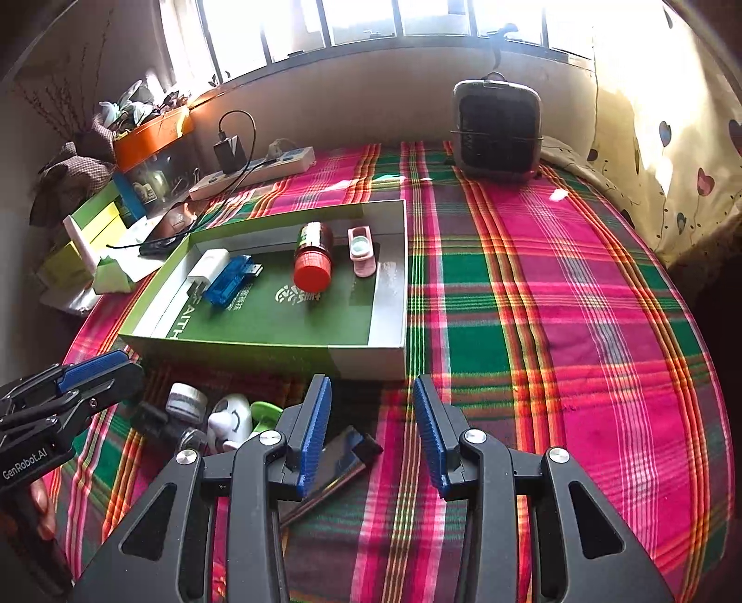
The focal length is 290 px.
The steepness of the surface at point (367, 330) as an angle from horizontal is 1°.
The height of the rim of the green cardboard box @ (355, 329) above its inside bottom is 33 mm.
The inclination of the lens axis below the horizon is 46°.
